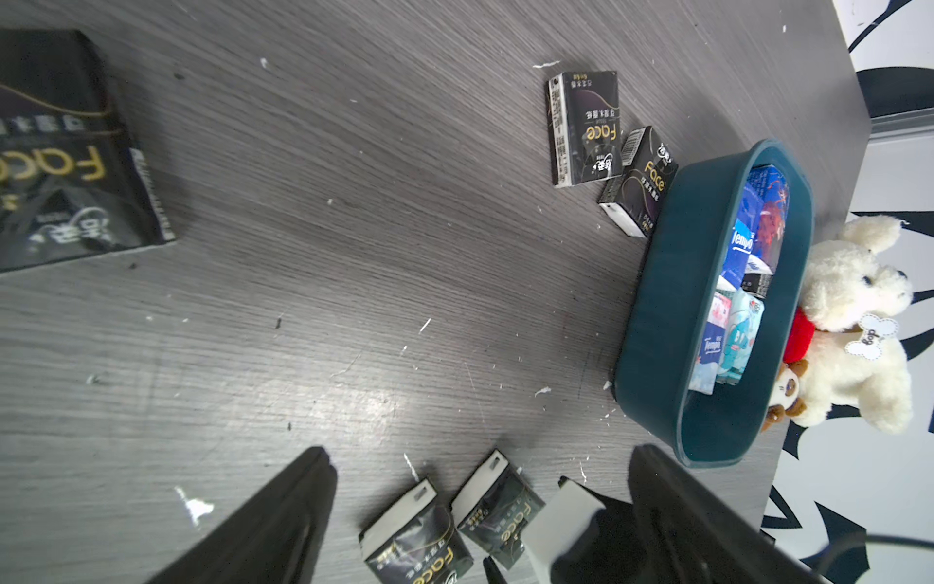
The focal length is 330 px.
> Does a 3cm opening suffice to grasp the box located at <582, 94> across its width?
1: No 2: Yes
1
